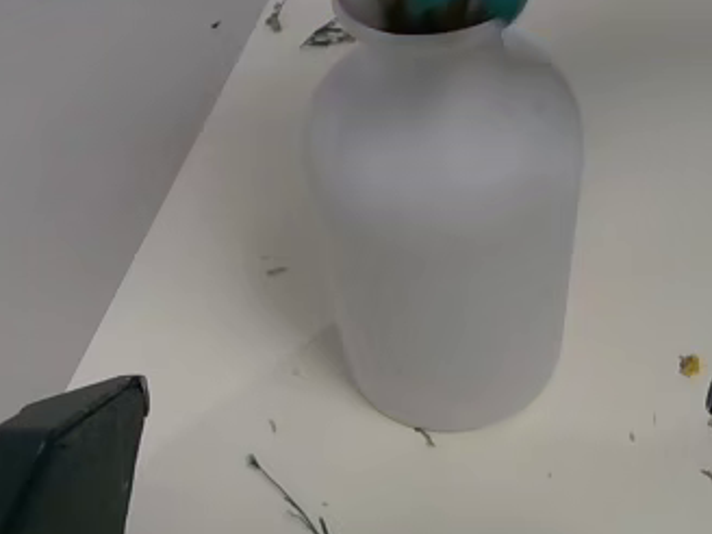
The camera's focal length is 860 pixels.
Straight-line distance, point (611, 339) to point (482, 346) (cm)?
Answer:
I get 8.0 centimetres.
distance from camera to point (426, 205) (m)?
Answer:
Looks like 0.213 metres.
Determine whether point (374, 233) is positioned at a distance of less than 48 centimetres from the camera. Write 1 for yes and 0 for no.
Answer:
1
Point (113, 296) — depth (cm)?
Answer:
Approximately 34.8 centimetres.
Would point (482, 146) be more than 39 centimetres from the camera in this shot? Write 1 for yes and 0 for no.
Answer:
0
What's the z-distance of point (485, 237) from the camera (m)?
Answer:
It's roughly 0.216 metres from the lens.
